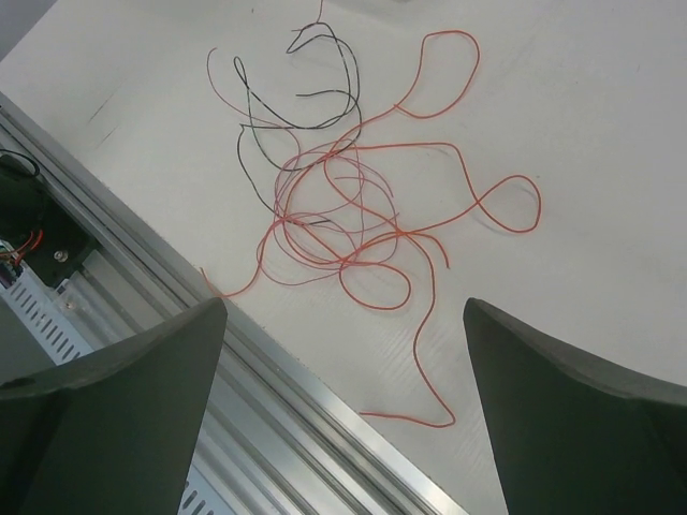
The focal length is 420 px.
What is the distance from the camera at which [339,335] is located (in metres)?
0.369

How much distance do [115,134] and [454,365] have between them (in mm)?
459

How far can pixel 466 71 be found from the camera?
1.356 feet

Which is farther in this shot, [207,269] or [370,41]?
[370,41]

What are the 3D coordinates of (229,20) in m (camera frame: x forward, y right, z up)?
(0.502, -0.140, 0.293)

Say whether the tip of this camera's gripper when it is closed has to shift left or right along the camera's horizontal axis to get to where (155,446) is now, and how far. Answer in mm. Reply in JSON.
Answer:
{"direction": "left", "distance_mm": 43}

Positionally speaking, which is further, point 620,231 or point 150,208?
point 150,208

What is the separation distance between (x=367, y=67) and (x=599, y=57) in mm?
221

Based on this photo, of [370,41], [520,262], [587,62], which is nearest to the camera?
[520,262]

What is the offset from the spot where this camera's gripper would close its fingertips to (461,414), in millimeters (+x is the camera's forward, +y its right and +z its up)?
(182, 94, -103)

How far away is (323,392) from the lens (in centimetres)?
36.0

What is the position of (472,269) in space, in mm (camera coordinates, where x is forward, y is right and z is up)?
(359, 110, -6)

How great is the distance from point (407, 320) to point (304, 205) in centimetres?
15.0

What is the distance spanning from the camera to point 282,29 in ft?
1.574

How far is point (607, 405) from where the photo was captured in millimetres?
69

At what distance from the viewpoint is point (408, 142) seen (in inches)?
15.97

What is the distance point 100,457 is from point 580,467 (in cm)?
8.9

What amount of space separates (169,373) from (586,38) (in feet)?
1.536

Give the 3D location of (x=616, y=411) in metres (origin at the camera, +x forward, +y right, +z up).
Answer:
(0.066, 0.044, -0.024)

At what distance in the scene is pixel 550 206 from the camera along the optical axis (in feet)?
1.179

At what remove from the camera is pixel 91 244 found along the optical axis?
1.473ft

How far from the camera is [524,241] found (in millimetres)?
356

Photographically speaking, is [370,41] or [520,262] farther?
[370,41]

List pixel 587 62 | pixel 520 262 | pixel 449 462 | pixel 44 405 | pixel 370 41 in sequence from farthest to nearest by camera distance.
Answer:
pixel 370 41, pixel 587 62, pixel 520 262, pixel 449 462, pixel 44 405

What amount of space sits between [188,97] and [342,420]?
39.4cm

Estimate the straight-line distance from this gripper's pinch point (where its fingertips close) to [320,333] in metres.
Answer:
0.230

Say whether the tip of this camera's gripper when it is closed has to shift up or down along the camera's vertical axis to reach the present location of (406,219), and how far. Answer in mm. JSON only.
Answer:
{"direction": "up", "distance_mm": 57}
